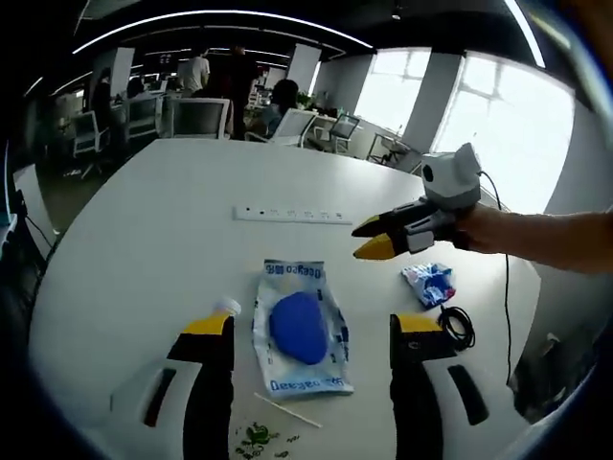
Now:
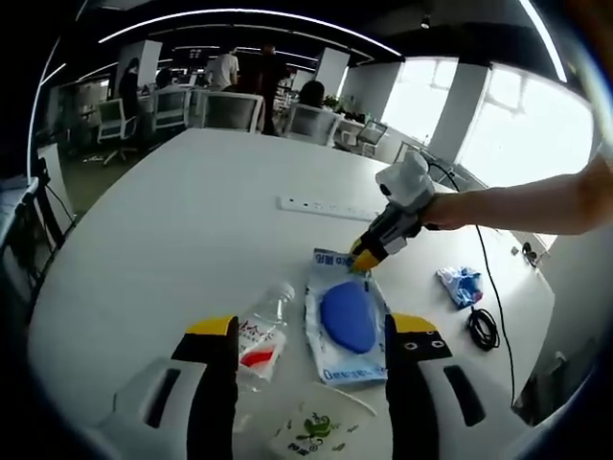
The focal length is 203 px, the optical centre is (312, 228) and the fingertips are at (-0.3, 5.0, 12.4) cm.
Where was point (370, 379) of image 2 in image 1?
[318, 390]
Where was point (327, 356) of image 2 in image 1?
[274, 367]
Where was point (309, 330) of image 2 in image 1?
[257, 342]
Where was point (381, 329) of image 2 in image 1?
[335, 338]
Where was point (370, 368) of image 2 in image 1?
[319, 379]
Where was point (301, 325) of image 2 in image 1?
[250, 338]
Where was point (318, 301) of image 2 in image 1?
[267, 313]
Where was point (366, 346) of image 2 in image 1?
[316, 356]
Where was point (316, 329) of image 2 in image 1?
[264, 341]
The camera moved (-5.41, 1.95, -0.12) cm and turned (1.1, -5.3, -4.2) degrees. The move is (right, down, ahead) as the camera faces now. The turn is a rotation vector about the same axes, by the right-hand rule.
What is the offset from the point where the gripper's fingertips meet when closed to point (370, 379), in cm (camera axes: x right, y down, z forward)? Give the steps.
Same point in image 1: (318, 390)
Lens distortion: too large to triangulate
Depth by eye ~ 16.9 cm
Right of the camera ~ 6.3 cm
Down from the camera ~ 16.4 cm
Offset = (right, down, depth) - fingertips = (6.3, 16.4, 16.9) - (-0.3, 5.0, 12.4) = (6.6, 11.4, 4.5) cm
Is that point where the fingertips would close? no
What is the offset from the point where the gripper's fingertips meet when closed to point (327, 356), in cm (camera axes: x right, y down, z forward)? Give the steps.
Same point in image 1: (274, 367)
Lens distortion: too large to triangulate
Depth by eye ~ 19.4 cm
Right of the camera ~ 1.7 cm
Down from the camera ~ 14.3 cm
Offset = (right, down, depth) - fingertips = (1.7, 14.3, 19.4) - (-0.3, 5.0, 12.4) = (2.0, 9.3, 7.0) cm
Is that point where the fingertips would close? no
